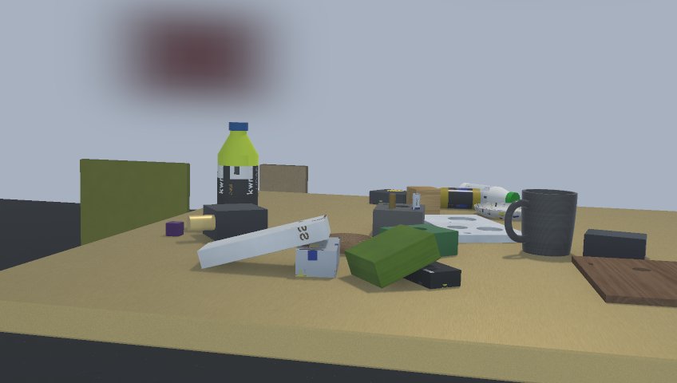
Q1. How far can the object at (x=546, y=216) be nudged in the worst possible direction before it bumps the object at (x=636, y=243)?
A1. 1.5 cm

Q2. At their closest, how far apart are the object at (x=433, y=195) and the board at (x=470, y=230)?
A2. 7.8 cm

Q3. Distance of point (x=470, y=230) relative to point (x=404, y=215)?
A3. 10.5 cm

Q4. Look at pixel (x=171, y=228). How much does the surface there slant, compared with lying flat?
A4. 90 deg

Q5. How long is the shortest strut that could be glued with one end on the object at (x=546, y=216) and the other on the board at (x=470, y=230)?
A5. 3.9 cm

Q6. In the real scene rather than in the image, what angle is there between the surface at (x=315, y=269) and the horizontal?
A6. 90 deg

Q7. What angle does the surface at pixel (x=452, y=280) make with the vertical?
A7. 0 deg

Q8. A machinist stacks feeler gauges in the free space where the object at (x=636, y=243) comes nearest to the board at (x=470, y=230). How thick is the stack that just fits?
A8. 8.6 cm

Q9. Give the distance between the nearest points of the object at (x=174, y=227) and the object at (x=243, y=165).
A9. 7.9 cm

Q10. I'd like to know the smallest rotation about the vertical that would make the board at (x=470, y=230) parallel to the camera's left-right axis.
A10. 79 deg

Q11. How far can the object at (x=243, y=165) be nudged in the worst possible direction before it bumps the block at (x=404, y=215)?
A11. 18.7 cm

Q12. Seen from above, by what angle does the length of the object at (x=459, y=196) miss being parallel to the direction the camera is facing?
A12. 86 deg

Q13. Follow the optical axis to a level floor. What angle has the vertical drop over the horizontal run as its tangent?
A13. 6 deg

